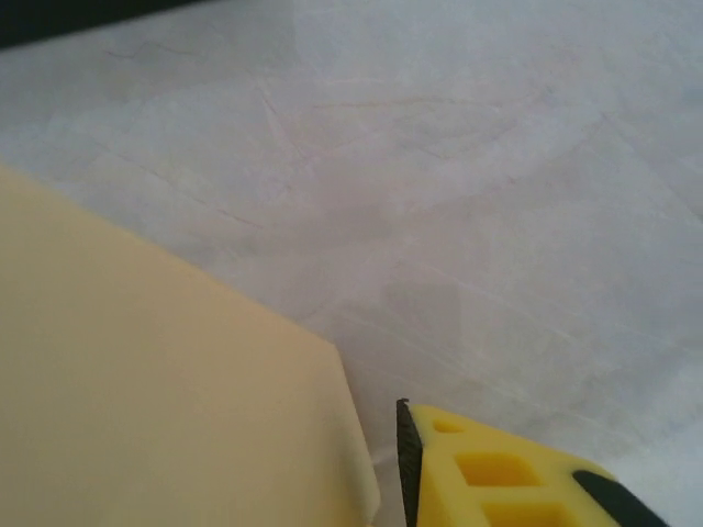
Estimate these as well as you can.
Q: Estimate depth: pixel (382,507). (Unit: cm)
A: 11.5 centimetres
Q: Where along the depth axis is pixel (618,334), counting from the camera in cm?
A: 11.2 centimetres
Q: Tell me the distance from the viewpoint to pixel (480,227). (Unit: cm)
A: 12.0 centimetres
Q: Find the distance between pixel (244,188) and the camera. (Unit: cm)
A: 13.1 centimetres
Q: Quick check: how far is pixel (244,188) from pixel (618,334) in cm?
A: 11.2 centimetres
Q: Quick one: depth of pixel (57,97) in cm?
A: 14.4 centimetres
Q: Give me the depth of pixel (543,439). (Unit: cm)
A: 11.1 centimetres
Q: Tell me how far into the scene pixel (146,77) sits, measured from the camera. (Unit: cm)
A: 14.0 centimetres
